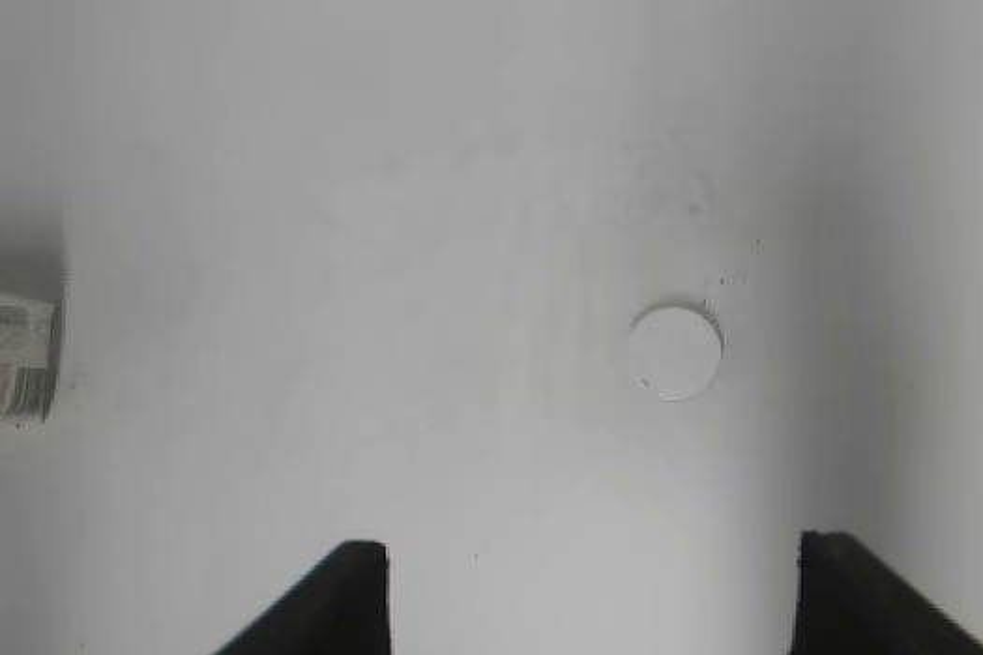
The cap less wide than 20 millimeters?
No.
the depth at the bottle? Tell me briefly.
Roughly 388 millimeters from the viewpoint.
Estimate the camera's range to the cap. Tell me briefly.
Around 375 millimeters.
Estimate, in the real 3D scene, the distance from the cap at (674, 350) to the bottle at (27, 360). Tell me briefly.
About 271 millimeters, straight-line.
